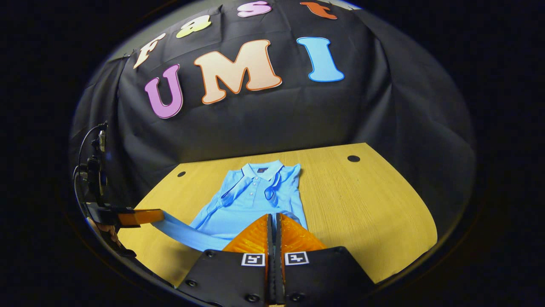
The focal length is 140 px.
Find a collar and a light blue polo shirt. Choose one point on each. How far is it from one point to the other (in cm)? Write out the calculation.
Collar: at (275, 165), depth ≈ 55.1 cm
Light blue polo shirt: at (258, 192), depth ≈ 42.4 cm
Difference across the image ≈ 10.6 cm
Depth difference = 55.1 - 42.4 = 12.7 cm
Distance = √(difference across the image² + depth difference²) = √(10.6² + 12.7²) = 16.5 cm
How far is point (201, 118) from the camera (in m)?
0.545
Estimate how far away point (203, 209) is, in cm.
36.2
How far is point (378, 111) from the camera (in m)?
0.543
